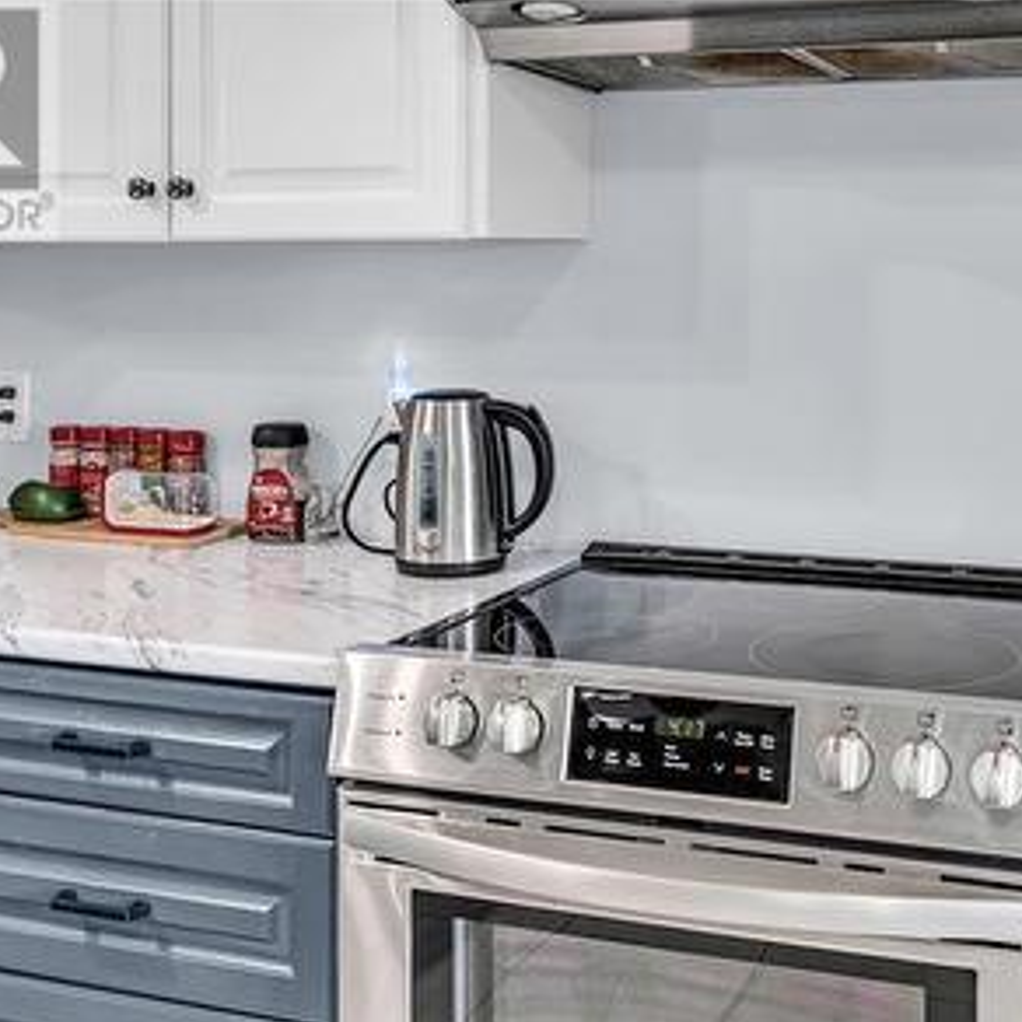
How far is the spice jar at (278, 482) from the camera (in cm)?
235.7
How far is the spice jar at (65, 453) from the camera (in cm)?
252.7
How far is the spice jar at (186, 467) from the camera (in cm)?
247.1
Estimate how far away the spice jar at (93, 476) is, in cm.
252.0
